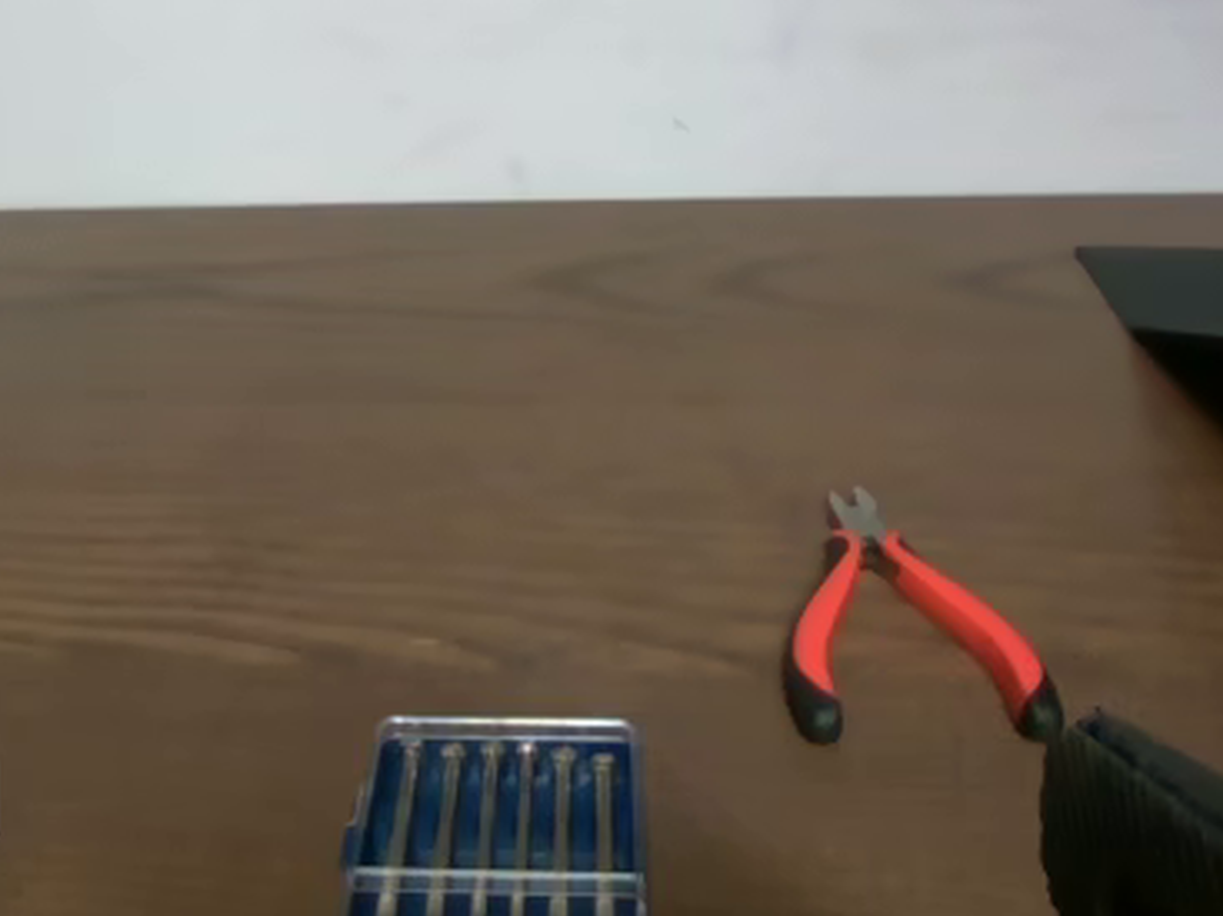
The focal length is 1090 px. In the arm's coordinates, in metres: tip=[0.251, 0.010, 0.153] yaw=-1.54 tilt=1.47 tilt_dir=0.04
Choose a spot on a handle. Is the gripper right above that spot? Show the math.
Handle: at (804, 667)
Where the gripper would land: below the picture
Error right in the picture ~ 0.072 m
Error up in the picture ~ 0.152 m
Picture right, in the arm's axes = (cos(yaw), sin(yaw)) = (cos(-1.54), sin(-1.54)) = (0.031, -1.000)
Picture up, in the arm's axes = (-sin(yaw), cos(yaw)) = (1.000, 0.031)
Move = error right * picture right + error up * picture up = 0.072 * (0.031, -1.000) + 0.152 * (1.000, 0.031) = (0.154, -0.067) m
New position = tip + move = (0.251, 0.010) + (0.154, -0.067) = (0.405, -0.057) m
Length of the move = sqrt(0.154**2 + (-0.067)**2) = 0.168 m
Lined up (within 0.02 m)? 0.168 >= 0.02, so no
